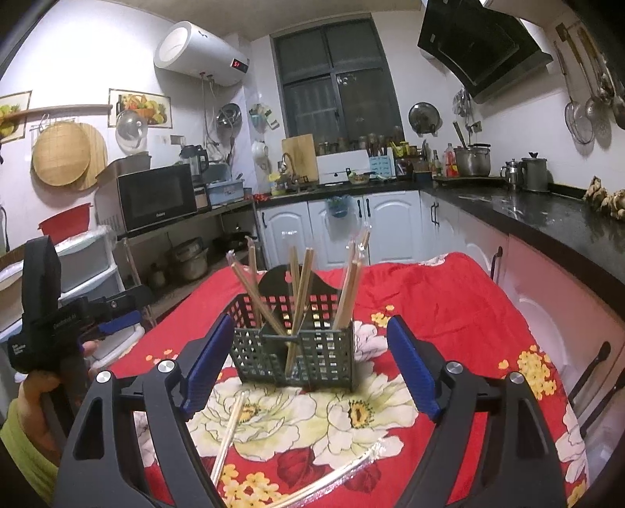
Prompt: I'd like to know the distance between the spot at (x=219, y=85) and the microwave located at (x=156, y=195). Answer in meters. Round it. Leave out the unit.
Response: 1.58

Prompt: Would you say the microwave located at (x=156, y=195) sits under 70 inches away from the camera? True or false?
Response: true

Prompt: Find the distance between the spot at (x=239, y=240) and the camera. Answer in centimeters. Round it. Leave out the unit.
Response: 172

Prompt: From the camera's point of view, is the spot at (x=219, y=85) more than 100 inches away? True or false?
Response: false

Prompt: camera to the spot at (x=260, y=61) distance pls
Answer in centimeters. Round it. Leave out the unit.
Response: 193

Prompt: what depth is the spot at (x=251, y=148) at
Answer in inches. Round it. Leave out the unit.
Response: 79

